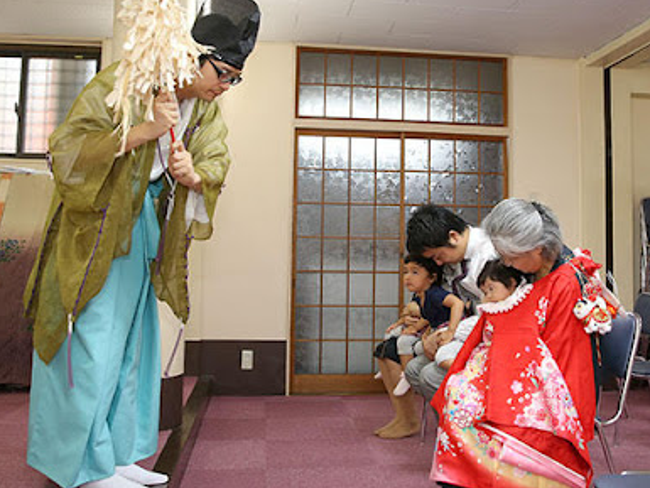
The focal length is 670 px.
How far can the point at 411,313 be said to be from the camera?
360 cm

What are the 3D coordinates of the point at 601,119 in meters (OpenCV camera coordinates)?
(2.19, -0.99, 5.14)

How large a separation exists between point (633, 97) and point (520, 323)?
3.83 metres

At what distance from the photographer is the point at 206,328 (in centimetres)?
489

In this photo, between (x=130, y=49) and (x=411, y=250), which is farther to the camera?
(x=411, y=250)

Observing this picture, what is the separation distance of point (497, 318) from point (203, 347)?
9.76 ft

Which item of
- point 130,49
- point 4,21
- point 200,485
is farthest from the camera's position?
point 4,21

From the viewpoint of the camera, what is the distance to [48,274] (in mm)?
2231

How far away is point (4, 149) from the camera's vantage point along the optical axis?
5196 mm

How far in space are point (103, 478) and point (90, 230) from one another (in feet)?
2.70

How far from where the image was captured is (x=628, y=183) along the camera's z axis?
5.14 metres

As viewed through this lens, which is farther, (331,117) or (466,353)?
(331,117)

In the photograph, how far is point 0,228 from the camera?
4.43m

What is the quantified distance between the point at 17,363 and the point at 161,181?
8.24 ft

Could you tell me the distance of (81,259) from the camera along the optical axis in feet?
6.99

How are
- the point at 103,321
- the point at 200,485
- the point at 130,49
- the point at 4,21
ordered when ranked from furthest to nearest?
the point at 4,21
the point at 200,485
the point at 103,321
the point at 130,49

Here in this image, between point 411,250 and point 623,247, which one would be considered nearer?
point 411,250

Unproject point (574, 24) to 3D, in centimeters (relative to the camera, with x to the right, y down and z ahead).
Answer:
(170, -150, 440)

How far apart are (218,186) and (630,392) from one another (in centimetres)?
404

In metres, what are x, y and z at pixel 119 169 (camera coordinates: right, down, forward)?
(-0.65, -0.24, 2.13)

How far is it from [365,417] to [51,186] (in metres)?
2.56

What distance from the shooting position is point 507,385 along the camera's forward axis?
7.14ft

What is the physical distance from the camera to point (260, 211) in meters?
4.92
